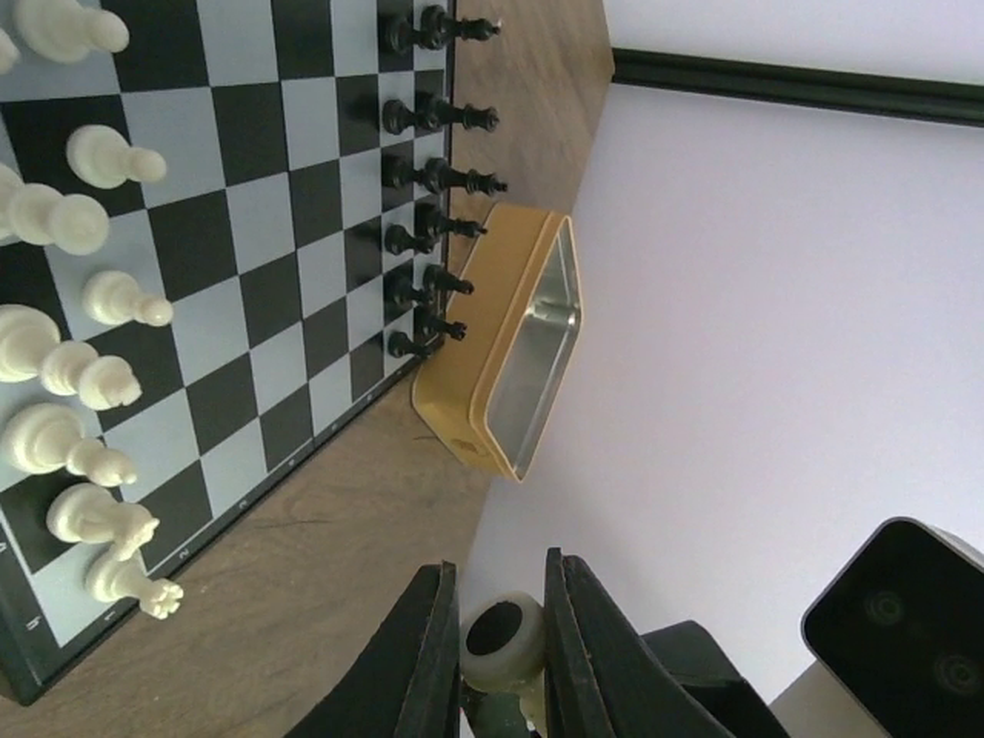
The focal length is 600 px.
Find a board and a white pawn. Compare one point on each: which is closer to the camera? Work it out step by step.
Board: pixel (257, 96), depth ≈ 20.7 cm
White pawn: pixel (114, 300), depth ≈ 16.9 cm
Comparison: 16.9 < 20.7
Answer: white pawn
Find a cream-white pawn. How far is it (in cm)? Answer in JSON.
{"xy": [69, 368], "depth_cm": 13.9}
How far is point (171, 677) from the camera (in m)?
0.268
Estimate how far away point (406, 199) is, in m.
0.317
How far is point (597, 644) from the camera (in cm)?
6.3
